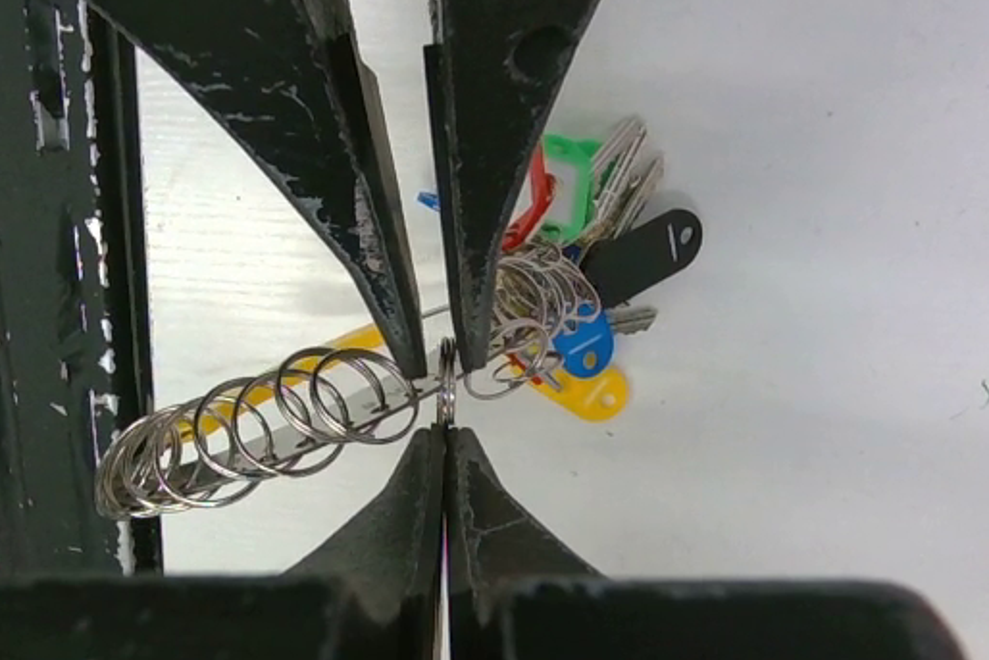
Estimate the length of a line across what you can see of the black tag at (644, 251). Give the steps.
Physical size ≈ 2.0 cm
Edges: (631, 229), (660, 279)
Size in the image = √((660 − 631)² + (279 − 229)²) = 58 px
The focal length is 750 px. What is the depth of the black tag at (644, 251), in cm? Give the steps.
Distance = focal length × physical size / size in the image = 750 × 2.0 / 58 = 25.9 cm
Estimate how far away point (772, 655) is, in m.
0.032
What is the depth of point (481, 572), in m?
0.078
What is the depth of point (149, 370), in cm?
28.0
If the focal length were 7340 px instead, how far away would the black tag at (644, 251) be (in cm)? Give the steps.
Distance = focal length × physical size / size in the image = 7340 × 2.0 / 58 = 253.1 cm
